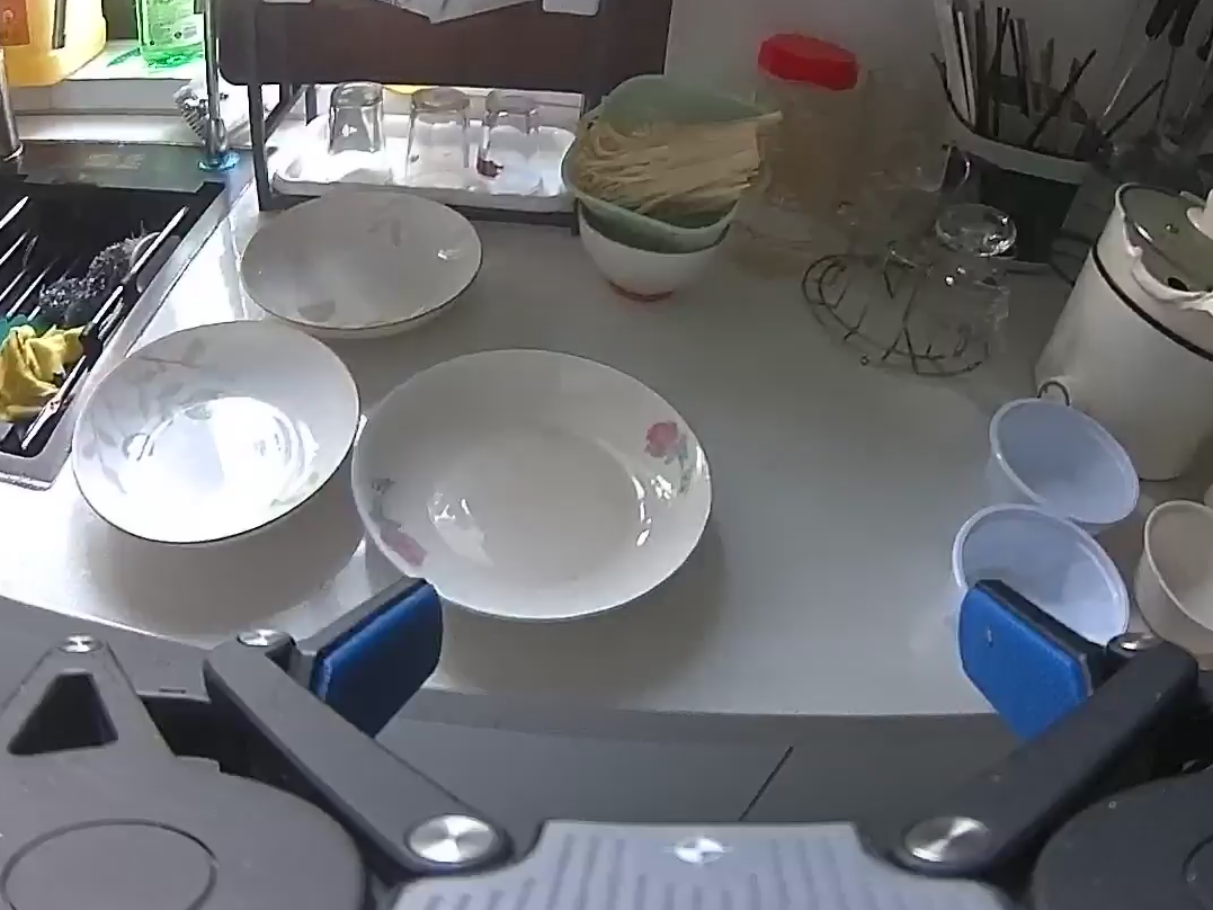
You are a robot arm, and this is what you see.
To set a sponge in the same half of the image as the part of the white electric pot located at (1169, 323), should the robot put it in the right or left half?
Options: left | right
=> right
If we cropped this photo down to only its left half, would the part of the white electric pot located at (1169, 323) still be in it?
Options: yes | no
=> no
